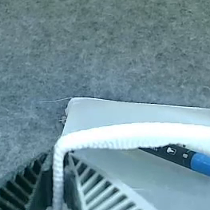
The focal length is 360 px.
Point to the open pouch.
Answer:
[155,132]

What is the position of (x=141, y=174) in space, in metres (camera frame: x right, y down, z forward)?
(0.026, 0.050, 0.262)

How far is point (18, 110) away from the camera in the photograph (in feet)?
0.912

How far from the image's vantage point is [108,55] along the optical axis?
299 mm

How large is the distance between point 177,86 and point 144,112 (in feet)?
0.123

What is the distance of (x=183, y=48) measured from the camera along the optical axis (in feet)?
1.010

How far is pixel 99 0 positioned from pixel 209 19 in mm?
96

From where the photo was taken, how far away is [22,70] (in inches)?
11.32

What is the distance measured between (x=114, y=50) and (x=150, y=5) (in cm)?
5.3

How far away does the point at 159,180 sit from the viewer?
0.862ft

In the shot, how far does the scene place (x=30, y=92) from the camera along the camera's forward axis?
28.3 cm

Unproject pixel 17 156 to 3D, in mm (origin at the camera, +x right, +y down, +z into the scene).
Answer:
(-66, 39, 268)

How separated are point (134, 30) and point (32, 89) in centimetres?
10.0

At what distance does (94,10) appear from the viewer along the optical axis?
12.19 inches

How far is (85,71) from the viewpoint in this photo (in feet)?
0.961
